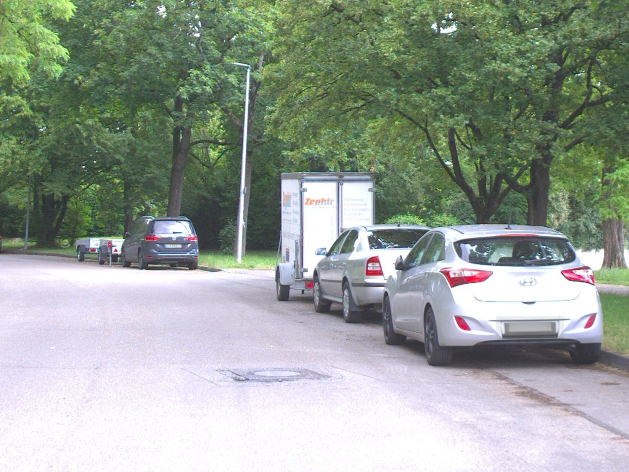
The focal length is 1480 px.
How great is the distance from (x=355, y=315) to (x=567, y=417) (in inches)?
458

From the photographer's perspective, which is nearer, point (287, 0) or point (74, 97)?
point (287, 0)

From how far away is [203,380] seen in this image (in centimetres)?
1396

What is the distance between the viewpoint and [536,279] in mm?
14869

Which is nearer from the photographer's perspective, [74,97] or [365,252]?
[365,252]

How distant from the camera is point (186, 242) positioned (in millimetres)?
45144

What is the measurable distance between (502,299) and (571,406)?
8.62ft

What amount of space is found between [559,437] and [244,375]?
4503 mm

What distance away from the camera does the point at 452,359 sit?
15.3 metres

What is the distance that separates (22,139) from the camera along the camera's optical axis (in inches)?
2708

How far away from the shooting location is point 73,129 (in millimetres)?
61007

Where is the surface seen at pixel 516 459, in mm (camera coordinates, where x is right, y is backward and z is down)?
(1322, -9670, 1452)

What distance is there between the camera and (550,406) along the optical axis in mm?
12369

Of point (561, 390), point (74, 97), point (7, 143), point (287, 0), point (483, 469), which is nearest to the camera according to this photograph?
point (483, 469)

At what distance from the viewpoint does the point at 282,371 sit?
14.8 metres

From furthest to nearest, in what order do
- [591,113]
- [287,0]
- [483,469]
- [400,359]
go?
[591,113] > [287,0] > [400,359] > [483,469]

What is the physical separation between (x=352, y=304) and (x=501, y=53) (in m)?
5.10

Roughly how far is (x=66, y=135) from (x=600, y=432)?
2378 inches

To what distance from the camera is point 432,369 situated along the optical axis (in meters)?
15.2

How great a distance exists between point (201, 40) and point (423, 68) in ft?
73.7

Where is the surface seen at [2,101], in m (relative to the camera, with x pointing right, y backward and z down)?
(-14.57, -69.66, -6.27)

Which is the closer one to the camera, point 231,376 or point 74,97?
point 231,376

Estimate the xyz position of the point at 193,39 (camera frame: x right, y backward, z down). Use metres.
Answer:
(-4.41, -54.38, -7.13)
